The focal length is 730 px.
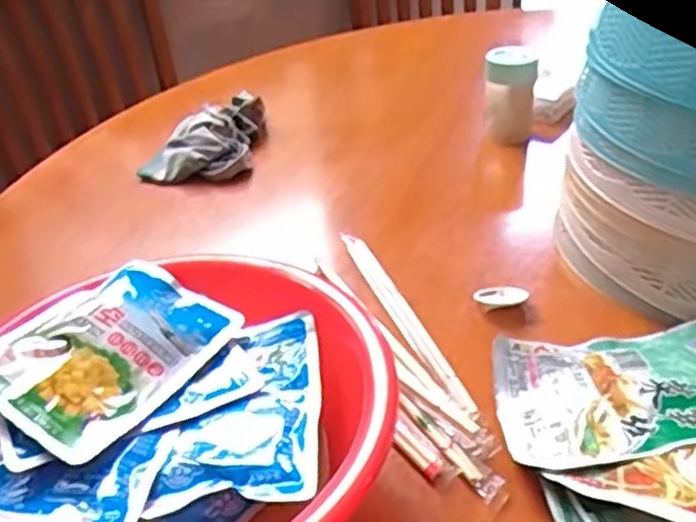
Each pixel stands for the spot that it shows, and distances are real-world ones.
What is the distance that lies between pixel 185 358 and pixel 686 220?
303 mm

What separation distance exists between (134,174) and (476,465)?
1.578 ft

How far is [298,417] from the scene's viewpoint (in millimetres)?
364

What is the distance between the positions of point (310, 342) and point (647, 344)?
0.21 meters

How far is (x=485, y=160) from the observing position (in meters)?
0.71

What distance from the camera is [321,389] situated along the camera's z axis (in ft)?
1.24

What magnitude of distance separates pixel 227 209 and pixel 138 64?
3.068 ft

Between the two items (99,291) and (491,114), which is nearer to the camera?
(99,291)

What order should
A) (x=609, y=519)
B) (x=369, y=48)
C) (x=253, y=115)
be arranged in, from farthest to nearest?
(x=369, y=48)
(x=253, y=115)
(x=609, y=519)

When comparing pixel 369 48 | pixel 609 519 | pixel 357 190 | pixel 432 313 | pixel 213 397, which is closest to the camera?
pixel 609 519

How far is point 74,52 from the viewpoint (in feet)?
4.60

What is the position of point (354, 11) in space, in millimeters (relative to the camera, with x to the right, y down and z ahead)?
(15, -586, 1707)

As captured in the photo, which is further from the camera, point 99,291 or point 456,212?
point 456,212

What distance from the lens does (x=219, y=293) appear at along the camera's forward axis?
1.410 feet

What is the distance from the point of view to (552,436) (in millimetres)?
387

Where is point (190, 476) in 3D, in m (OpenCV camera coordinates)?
(-0.073, 0.100, 0.335)

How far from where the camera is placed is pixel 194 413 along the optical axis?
370 mm

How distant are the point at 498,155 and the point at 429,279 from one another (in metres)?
0.23

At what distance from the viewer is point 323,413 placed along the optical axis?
0.36 meters

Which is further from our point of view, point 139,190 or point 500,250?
point 139,190

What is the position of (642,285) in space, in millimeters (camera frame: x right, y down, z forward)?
(191, 16, 474)

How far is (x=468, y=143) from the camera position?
73.7cm

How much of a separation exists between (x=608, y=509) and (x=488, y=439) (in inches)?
2.68
